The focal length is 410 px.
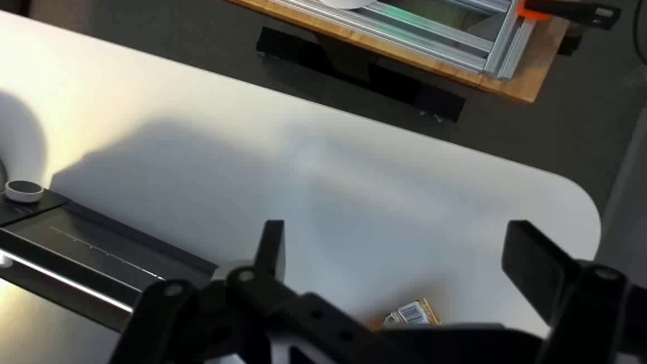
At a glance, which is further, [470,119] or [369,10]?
[470,119]

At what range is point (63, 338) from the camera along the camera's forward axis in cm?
41.3

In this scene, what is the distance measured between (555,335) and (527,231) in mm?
67

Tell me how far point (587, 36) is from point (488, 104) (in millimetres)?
330

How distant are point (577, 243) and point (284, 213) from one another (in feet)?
1.255

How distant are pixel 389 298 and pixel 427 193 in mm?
155

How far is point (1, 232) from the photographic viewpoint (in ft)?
1.377

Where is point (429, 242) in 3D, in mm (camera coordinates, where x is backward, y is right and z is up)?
(-549, 143, -82)

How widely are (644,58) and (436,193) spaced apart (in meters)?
1.091

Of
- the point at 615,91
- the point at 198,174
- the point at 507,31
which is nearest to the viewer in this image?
the point at 507,31

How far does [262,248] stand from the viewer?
13.3cm

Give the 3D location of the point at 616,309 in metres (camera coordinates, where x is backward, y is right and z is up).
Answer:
(-0.094, 0.067, -0.029)

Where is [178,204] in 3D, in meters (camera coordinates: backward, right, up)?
(-0.597, -0.213, -0.033)

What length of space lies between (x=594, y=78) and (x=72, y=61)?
1.339 meters

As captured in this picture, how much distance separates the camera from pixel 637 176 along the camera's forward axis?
3.726 feet

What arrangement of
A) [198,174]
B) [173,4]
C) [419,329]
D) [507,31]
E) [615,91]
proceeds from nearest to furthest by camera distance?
[419,329], [507,31], [198,174], [615,91], [173,4]

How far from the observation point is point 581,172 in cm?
125.9

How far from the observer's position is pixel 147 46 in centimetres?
144.0

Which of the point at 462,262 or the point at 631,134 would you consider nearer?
the point at 462,262

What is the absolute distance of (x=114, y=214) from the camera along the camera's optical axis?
613 millimetres

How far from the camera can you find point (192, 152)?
1.924ft

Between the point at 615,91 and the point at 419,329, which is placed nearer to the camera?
the point at 419,329

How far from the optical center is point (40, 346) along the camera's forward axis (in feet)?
1.371
